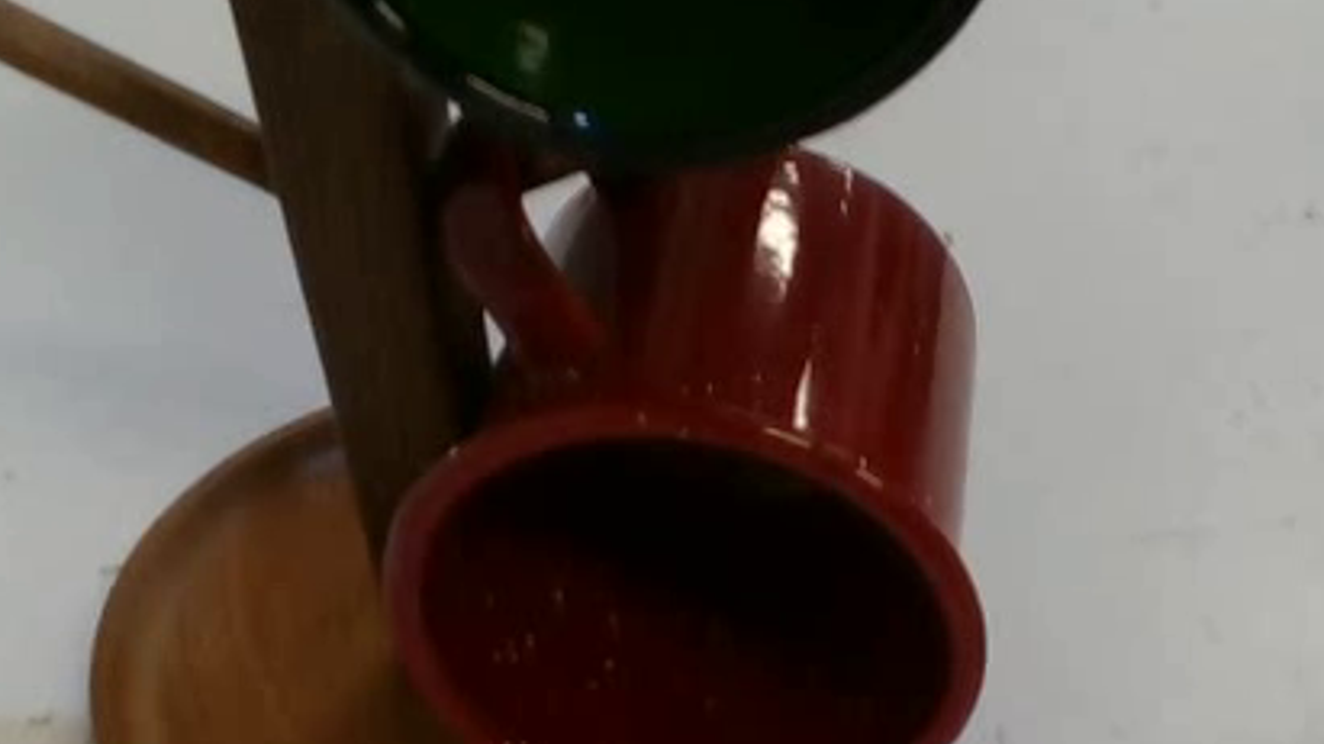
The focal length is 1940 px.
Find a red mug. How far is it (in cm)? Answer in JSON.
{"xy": [684, 597], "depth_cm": 39.2}
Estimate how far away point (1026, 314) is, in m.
0.50
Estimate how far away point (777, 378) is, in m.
0.30
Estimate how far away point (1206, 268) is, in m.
0.51
